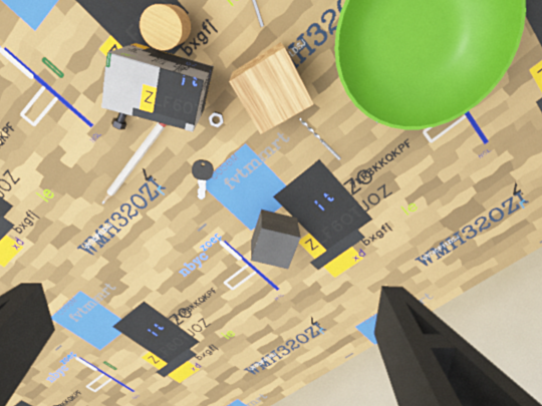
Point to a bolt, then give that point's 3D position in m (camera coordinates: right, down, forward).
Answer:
(119, 121), at (-0.150, -0.081, 0.375)

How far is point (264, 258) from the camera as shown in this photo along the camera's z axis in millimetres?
416

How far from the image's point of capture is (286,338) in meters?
0.53

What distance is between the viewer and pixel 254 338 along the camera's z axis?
0.53 metres

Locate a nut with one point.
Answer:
(216, 123)

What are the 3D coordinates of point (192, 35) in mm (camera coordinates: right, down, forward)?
(-73, -155, 352)

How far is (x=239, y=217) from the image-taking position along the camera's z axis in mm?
441

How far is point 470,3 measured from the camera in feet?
1.12

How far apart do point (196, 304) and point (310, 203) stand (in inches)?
8.09

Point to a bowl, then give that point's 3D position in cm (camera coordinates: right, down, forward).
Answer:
(428,39), at (14.5, -15.1, 35.8)

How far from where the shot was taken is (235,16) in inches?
13.63

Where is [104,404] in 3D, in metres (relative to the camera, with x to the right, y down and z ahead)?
(-0.259, 0.314, 0.585)

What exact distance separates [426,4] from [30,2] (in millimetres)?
352

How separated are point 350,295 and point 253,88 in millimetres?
304

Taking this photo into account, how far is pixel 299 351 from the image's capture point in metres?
0.54

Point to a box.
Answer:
(156,85)

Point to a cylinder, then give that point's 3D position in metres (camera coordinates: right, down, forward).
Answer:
(165, 26), at (-0.085, -0.142, 0.305)

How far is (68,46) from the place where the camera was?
1.153ft

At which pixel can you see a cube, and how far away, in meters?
[270,88], 0.325 meters
